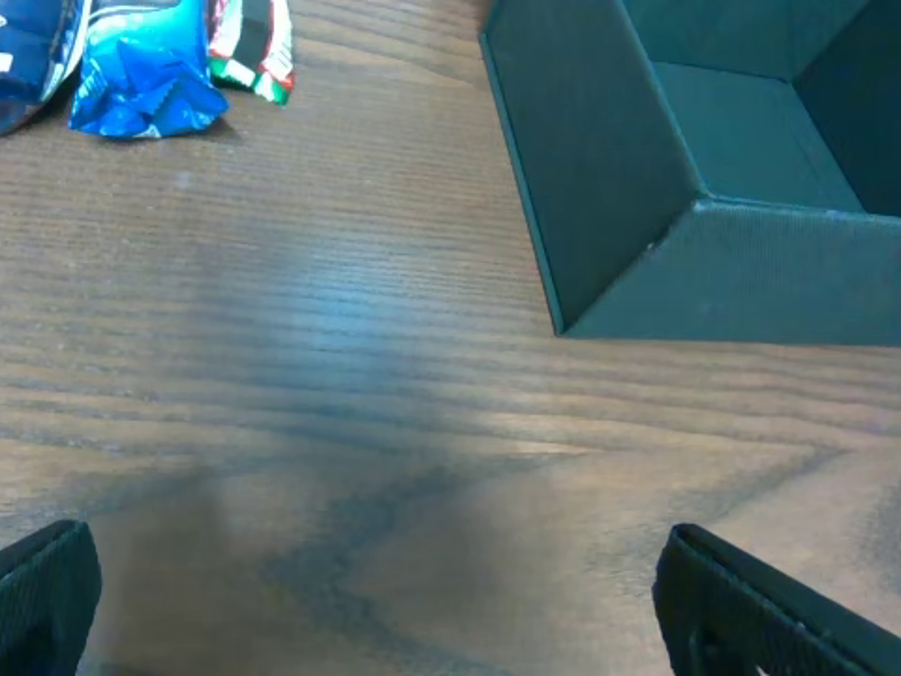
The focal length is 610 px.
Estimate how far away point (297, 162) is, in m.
0.24
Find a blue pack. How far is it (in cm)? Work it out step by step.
Location: (149, 96)
Edges: (81, 69), (207, 69)
Span in pixels = 207 - 81 = 126 px
True span ≈ 4.1 cm
Distance = focal length * true span / span in pixels = 610 * 4.1 / 126 = 19.8 cm
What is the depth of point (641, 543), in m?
0.20
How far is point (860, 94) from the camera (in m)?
0.31
